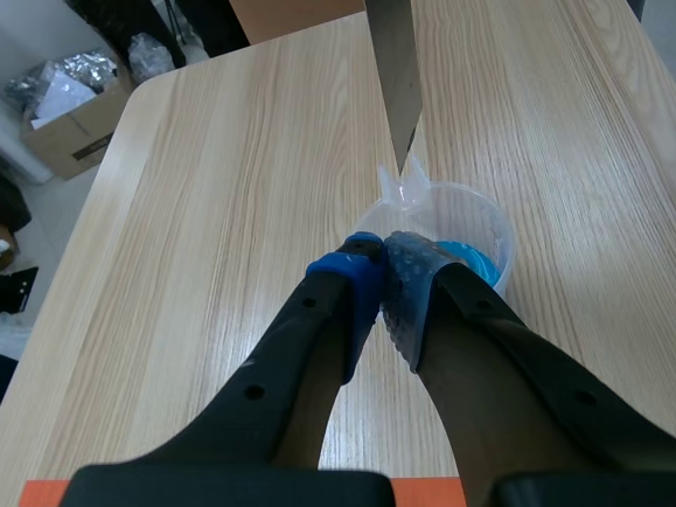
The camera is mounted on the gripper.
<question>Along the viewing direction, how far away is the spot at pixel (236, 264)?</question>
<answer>40.8 cm</answer>
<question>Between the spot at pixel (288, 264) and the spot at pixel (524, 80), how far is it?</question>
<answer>27.4 cm</answer>
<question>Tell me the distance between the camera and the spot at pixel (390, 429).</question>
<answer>28.8 cm</answer>
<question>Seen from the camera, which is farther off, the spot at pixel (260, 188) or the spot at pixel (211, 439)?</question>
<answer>the spot at pixel (260, 188)</answer>
